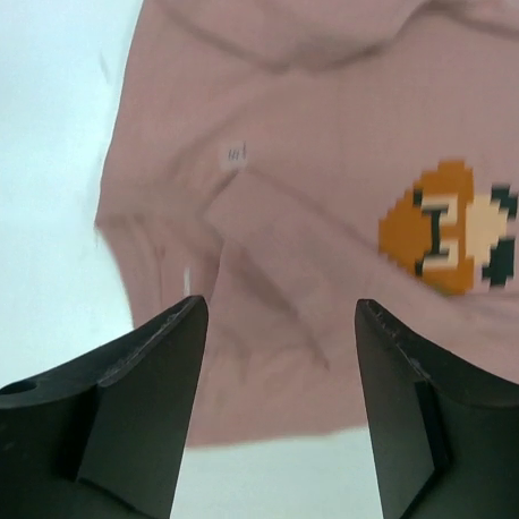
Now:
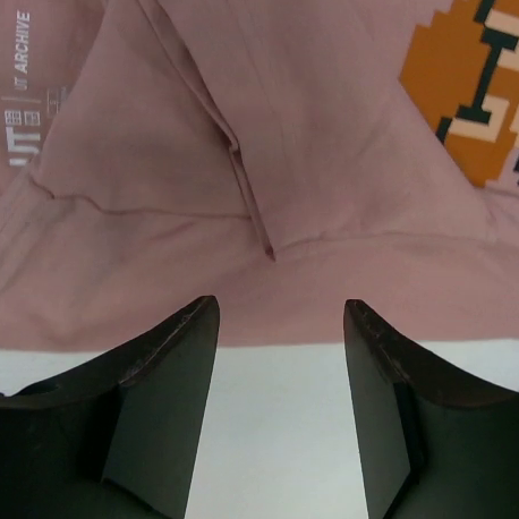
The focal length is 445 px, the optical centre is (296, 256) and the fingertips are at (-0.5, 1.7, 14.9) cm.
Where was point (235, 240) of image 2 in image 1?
[305, 361]
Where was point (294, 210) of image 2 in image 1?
[336, 336]
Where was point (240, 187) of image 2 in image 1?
[301, 329]
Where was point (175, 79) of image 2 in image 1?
[256, 282]
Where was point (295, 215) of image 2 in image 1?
[338, 339]
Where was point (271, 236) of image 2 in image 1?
[325, 352]
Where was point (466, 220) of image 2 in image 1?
[447, 323]
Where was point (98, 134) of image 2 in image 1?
[221, 316]
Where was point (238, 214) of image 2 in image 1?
[304, 343]
